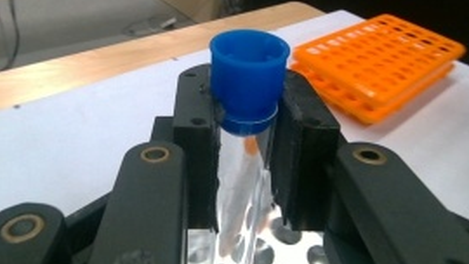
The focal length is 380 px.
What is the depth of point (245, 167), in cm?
9.8
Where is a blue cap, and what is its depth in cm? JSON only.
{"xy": [249, 72], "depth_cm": 8.8}
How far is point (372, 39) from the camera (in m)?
0.51
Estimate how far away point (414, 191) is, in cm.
6.3
